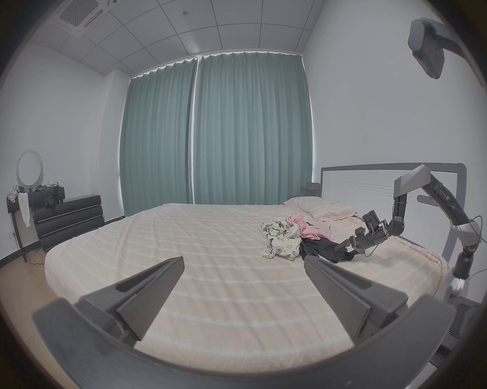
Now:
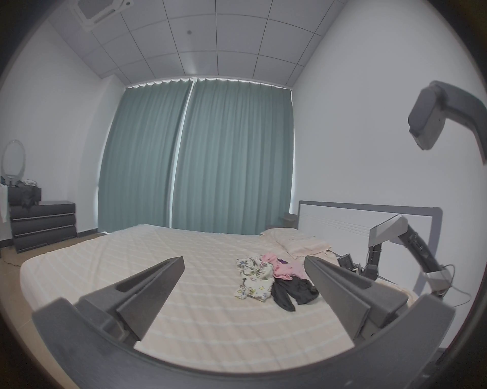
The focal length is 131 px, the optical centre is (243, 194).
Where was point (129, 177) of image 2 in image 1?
[149, 162]
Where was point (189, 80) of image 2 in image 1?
[194, 60]
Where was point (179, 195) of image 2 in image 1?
[199, 172]
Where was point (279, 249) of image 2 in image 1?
[304, 215]
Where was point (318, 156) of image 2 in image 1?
[337, 120]
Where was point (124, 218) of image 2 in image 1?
[149, 202]
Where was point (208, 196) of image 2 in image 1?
[228, 171]
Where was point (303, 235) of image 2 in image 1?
[327, 202]
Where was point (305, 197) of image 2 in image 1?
[326, 164]
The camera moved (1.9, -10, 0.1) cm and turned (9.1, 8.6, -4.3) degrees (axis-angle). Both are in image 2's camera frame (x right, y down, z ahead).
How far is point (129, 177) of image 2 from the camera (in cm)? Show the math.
Match in image 1: (149, 162)
Lens distortion: too large to triangulate
Depth ~ 170.3 cm
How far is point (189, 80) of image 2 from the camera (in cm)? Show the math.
Match in image 1: (194, 60)
Lens distortion: too large to triangulate
Depth ~ 181.7 cm
